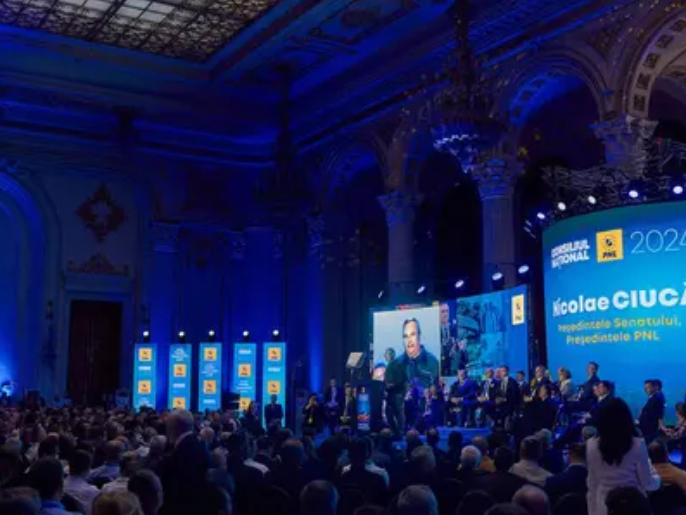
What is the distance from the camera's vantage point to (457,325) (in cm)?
1500

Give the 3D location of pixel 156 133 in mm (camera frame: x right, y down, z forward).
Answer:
(-4025, -2667, 20337)

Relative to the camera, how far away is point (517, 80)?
584 inches

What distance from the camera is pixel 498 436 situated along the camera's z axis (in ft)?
20.7

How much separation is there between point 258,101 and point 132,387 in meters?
6.65

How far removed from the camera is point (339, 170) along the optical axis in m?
19.3

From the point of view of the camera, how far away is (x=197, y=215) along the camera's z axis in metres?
20.7

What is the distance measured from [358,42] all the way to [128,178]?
6183mm

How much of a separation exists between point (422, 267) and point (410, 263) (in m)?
2.71

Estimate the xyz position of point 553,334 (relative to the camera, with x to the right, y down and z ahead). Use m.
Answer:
(2.85, 1.04, 12.71)

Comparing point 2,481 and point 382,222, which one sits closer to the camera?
point 2,481

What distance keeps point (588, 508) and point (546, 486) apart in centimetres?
45

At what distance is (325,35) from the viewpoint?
16.9 meters

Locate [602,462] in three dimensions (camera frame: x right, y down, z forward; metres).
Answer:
(1.31, 1.03, 4.75)

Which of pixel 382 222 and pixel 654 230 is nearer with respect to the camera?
pixel 654 230

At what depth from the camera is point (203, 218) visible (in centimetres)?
2071

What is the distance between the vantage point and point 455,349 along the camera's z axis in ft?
49.2

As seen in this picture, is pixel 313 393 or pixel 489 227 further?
pixel 313 393

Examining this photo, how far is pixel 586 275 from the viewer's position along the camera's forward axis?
12.1 metres

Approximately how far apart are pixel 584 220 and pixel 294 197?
492cm

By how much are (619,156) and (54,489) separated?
1061 centimetres

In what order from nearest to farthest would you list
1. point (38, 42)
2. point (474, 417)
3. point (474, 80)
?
point (474, 80), point (474, 417), point (38, 42)

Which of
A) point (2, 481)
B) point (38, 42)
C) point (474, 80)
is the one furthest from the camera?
point (38, 42)
